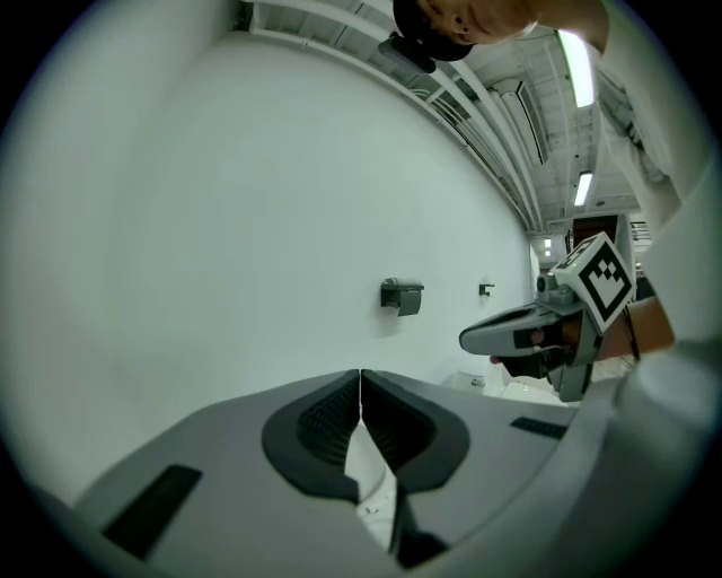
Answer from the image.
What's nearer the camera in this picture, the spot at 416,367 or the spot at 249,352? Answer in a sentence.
Depth-wise, of the spot at 416,367 and the spot at 249,352, the nearer is the spot at 249,352.
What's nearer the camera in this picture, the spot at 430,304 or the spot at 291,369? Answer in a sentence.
Depth-wise, of the spot at 430,304 and the spot at 291,369, the nearer is the spot at 291,369.
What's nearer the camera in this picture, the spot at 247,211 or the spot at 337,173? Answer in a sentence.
Depth-wise, of the spot at 247,211 and the spot at 337,173, the nearer is the spot at 247,211.
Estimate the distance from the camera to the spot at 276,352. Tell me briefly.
The depth of the spot at 276,352 is 52.8 centimeters.
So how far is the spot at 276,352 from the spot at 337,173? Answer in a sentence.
The Euclidean distance from the spot at 276,352 to the spot at 337,173 measures 73.9 centimeters.
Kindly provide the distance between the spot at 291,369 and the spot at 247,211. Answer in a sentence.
The vector from the spot at 291,369 to the spot at 247,211 has a length of 56.4 centimeters.
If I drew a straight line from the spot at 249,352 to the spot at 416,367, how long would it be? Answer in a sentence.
As the crow flies, the spot at 249,352 to the spot at 416,367 is 84.2 centimeters.
